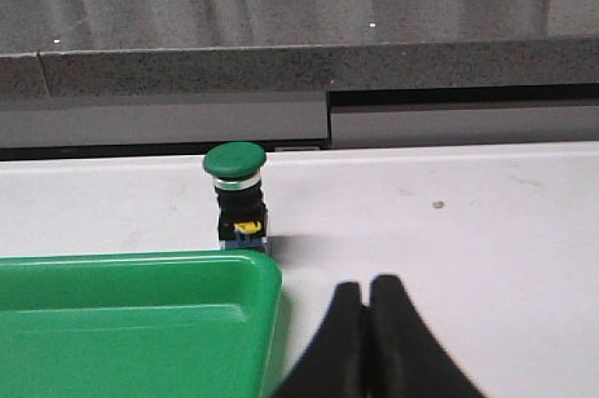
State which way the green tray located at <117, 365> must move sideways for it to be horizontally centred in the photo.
Right

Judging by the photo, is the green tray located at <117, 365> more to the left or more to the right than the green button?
Left

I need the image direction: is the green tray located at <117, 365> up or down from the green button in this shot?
Down

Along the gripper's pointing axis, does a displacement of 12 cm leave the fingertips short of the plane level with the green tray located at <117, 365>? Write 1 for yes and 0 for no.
1

